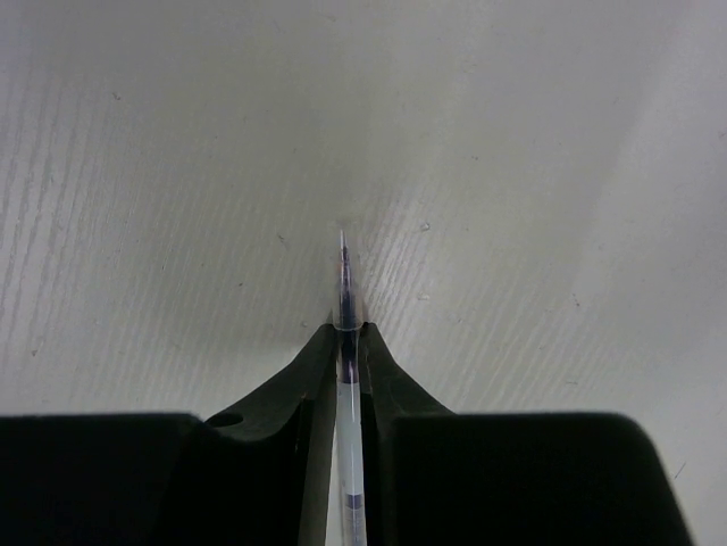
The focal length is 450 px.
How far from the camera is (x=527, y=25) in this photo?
131mm

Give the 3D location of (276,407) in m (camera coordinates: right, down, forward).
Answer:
(-0.016, 0.024, 0.081)

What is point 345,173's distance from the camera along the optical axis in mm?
135

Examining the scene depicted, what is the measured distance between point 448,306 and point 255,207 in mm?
72

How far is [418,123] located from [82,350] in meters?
0.124

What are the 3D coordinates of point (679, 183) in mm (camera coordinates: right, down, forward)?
(111, -33, 158)

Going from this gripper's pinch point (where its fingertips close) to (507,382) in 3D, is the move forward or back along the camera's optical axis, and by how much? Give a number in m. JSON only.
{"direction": "forward", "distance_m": 0.022}

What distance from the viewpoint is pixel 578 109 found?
0.465 feet

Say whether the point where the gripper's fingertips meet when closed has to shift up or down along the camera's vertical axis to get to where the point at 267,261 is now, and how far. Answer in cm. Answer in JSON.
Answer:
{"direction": "up", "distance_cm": 2.4}

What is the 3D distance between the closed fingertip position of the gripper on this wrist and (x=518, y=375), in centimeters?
7.0

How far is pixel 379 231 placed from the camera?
143 millimetres

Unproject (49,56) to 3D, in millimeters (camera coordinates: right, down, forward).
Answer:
(-80, -55, 112)

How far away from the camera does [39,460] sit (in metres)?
0.032

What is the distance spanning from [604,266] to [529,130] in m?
0.060

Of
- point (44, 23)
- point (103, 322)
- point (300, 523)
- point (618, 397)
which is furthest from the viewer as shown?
point (618, 397)

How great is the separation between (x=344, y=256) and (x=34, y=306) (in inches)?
3.66

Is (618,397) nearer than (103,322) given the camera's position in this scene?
No

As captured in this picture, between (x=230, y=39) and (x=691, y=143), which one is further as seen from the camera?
(x=691, y=143)

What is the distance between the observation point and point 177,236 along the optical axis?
0.132m

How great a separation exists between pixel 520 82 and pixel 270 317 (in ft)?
0.350

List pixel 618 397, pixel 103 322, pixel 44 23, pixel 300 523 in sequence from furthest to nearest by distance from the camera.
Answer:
pixel 618 397 > pixel 103 322 > pixel 44 23 > pixel 300 523

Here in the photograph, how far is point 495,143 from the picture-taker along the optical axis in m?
0.140

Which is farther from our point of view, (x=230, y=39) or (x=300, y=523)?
(x=230, y=39)

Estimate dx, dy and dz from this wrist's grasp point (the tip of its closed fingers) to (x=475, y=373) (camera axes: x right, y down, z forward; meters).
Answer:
(0.046, 0.017, 0.018)

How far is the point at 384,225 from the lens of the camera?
0.142m

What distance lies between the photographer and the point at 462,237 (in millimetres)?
149

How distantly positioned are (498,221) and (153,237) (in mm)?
108
